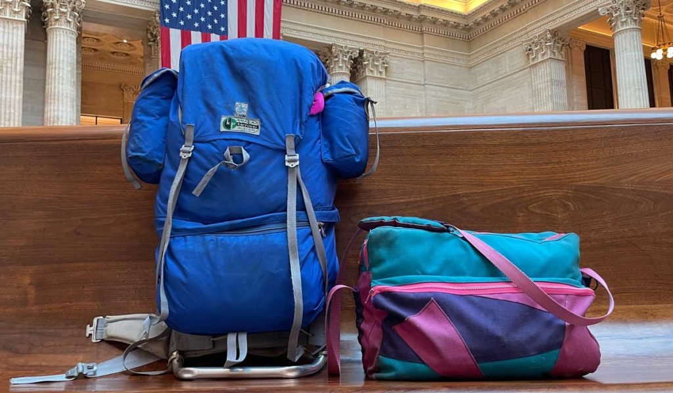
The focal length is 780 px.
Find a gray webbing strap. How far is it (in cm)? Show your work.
Location: (293, 245)
Edge pixels: (289, 134), (296, 361)
Apparent span = √((296 - 289)² + (361 - 134)²) = 227 px
True span ≈ 51.4 cm
Depth = focal length × true span / apparent span = 780 × 51.4 / 227 = 176.6 cm
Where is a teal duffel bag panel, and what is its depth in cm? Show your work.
Location: (464, 255)
Edge pixels: (367, 247), (579, 259)
Apparent span = √((579 - 367)² + (259 - 247)²) = 212 px
True span ≈ 47.3 cm
Depth = focal length × true span / apparent span = 780 × 47.3 / 212 = 174.0 cm
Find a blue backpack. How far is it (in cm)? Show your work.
Location: (238, 205)
Edge pixels: (198, 375), (278, 41)
Apparent span = √((278 - 198)² + (375 - 41)²) = 343 px
True span ≈ 80.0 cm
Depth = focal length × true span / apparent span = 780 × 80.0 / 343 = 181.9 cm
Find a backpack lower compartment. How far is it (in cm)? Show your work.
Location: (244, 279)
Edge pixels: (158, 295), (336, 264)
Apparent span = √((336 - 158)² + (295 - 264)²) = 181 px
True span ≈ 40.8 cm
Depth = focal length × true span / apparent span = 780 × 40.8 / 181 = 175.8 cm
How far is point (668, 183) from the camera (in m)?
2.239
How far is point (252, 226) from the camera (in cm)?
178.0
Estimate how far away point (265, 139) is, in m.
1.818
